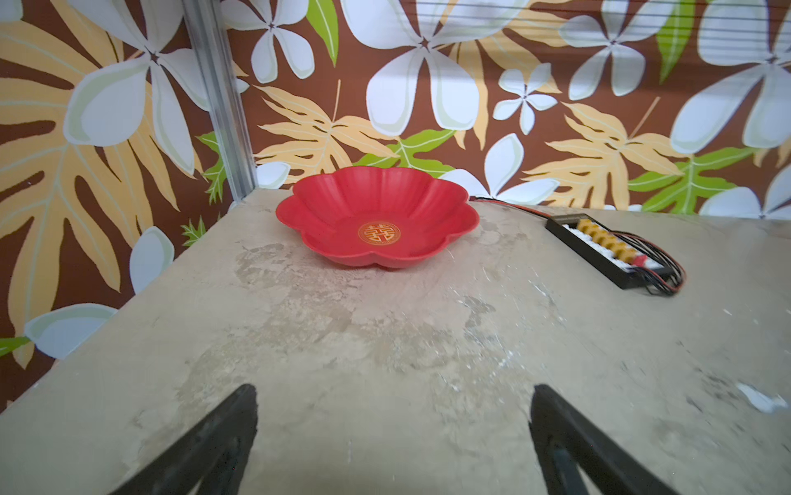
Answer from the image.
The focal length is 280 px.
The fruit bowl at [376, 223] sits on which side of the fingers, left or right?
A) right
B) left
B)
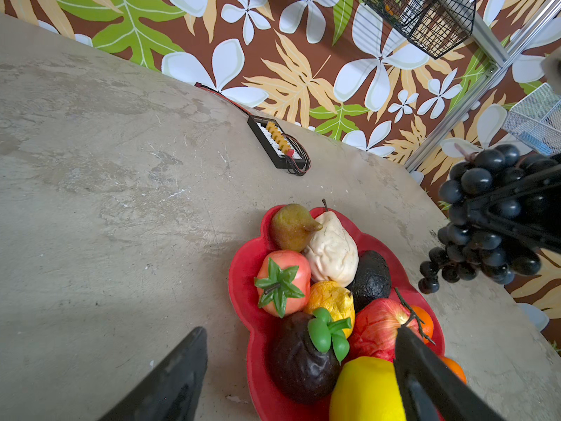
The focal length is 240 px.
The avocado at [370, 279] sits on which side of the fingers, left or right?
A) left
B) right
B)
